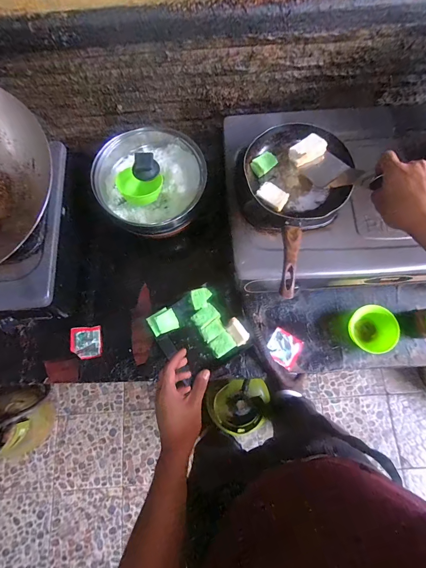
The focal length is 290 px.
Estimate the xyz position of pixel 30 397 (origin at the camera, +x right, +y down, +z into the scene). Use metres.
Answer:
(-0.733, 0.454, 1.169)

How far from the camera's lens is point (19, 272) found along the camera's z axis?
622 mm

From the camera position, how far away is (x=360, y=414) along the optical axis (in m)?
1.274

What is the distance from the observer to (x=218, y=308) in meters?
0.736

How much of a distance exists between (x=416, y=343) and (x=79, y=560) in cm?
149.4

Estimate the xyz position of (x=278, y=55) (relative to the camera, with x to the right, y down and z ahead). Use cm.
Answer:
(14.2, -49.8, 63.5)

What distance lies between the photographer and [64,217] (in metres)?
0.700

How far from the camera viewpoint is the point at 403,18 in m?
0.565

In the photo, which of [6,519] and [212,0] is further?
[6,519]

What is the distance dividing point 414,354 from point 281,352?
33.0 cm

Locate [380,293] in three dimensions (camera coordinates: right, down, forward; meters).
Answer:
(0.432, 0.024, 0.752)

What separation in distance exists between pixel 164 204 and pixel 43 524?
1.410 metres

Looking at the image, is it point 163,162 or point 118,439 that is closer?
point 163,162

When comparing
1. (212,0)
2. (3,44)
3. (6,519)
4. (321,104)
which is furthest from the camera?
(6,519)

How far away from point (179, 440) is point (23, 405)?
3.175 ft

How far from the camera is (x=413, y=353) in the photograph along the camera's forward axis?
2.374ft

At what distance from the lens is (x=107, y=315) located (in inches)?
29.80

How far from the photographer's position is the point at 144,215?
0.739m

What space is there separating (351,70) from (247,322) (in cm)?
62.3

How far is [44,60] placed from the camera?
633 mm

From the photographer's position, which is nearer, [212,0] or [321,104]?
[212,0]

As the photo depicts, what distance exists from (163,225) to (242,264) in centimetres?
26.4

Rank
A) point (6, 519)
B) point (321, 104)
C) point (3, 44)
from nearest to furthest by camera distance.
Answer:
point (3, 44)
point (321, 104)
point (6, 519)
